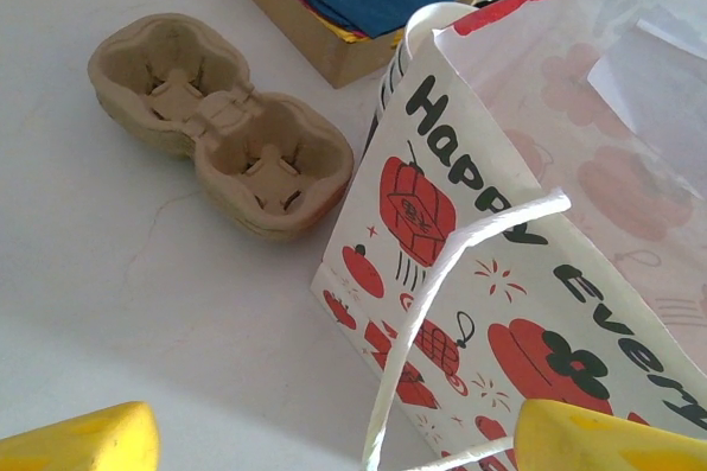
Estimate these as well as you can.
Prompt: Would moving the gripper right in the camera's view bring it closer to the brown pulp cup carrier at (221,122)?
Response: no

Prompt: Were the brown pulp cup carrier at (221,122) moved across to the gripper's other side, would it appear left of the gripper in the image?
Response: no

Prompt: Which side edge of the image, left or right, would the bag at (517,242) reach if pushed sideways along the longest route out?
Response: left

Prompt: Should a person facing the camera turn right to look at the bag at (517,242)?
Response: no

